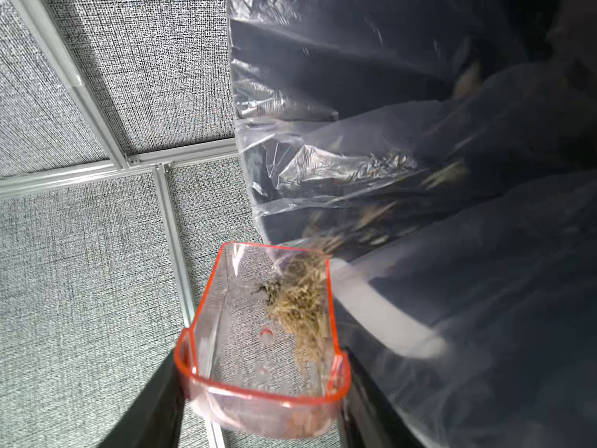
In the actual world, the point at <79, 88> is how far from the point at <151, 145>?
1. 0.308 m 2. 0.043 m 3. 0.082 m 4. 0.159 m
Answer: 1.
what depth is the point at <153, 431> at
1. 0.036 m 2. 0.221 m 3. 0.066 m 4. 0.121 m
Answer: 3.
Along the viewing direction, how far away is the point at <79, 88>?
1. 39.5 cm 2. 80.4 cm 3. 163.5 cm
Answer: 1.
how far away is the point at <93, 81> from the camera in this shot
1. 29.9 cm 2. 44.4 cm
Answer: 2.
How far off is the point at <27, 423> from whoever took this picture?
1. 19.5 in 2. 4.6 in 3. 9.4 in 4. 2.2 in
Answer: 1.
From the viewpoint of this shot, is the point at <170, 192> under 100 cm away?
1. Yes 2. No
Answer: 1.
